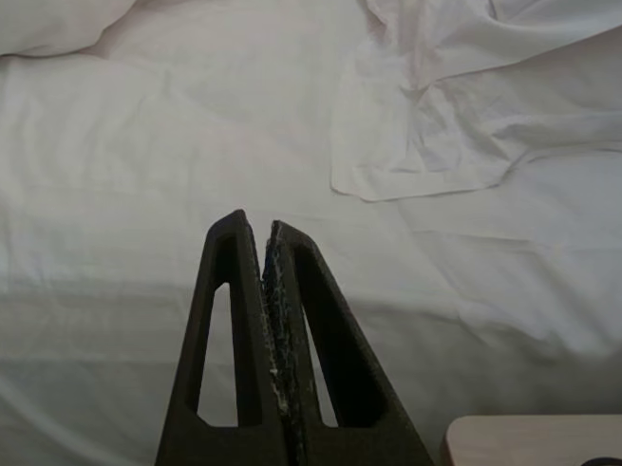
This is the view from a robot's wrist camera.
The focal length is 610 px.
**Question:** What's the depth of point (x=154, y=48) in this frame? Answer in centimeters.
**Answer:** 58.9 cm.

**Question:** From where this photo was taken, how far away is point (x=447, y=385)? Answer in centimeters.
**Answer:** 43.2 cm.

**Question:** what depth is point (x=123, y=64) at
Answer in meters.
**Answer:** 0.559 m.

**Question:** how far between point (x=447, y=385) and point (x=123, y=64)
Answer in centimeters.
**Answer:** 39.6 cm.

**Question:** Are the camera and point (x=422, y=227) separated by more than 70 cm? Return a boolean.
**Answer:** False

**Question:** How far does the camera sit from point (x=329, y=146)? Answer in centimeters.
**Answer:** 46.9 cm.

